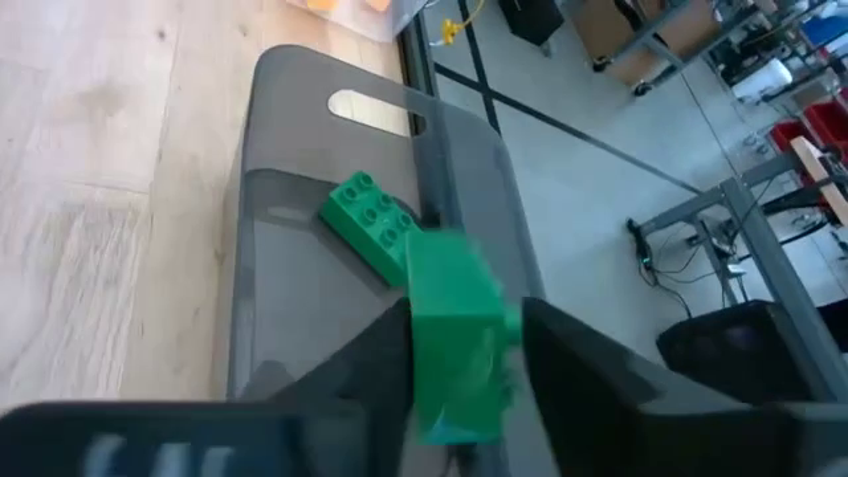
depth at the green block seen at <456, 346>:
9 cm.
